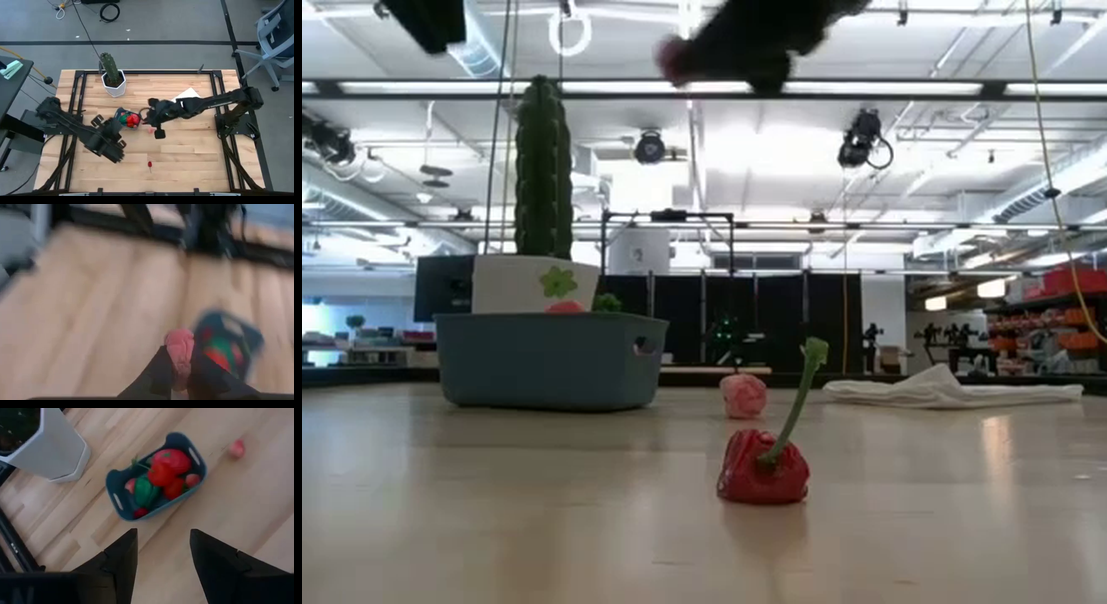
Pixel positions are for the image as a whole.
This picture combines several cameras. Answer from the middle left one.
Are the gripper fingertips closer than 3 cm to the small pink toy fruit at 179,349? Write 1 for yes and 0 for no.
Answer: 1
